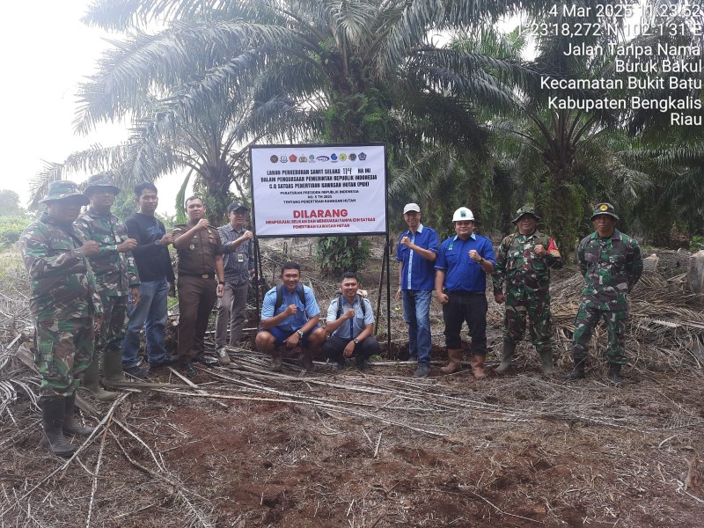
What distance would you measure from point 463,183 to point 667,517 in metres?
17.4

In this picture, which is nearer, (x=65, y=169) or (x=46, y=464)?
(x=46, y=464)

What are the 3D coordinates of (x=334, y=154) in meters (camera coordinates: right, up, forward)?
(-0.20, 1.27, 5.77)

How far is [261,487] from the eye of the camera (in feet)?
9.82

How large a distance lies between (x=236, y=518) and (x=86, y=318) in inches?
76.1

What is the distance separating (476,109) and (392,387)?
764 centimetres

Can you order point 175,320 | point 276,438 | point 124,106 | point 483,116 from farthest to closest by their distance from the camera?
point 483,116 → point 124,106 → point 175,320 → point 276,438

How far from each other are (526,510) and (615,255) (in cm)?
305

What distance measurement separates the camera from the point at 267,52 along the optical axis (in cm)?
812

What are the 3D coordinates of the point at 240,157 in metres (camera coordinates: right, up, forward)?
(-2.57, 2.47, 11.50)

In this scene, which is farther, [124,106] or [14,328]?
[124,106]

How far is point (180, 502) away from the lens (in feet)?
9.28

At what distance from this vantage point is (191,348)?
526cm

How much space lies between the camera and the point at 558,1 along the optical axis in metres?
7.20

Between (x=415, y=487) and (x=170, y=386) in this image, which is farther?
(x=170, y=386)

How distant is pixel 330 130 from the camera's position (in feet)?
30.5

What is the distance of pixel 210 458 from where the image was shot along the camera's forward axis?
3.37 meters

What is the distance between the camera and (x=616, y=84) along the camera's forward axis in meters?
9.05

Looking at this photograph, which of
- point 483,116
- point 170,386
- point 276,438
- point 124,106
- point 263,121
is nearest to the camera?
point 276,438

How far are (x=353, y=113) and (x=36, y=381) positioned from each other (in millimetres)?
6528

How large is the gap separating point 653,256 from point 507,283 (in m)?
3.72

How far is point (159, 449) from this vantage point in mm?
3510

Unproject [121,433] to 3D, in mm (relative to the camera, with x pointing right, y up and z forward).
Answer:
(-1719, -1265, 3721)
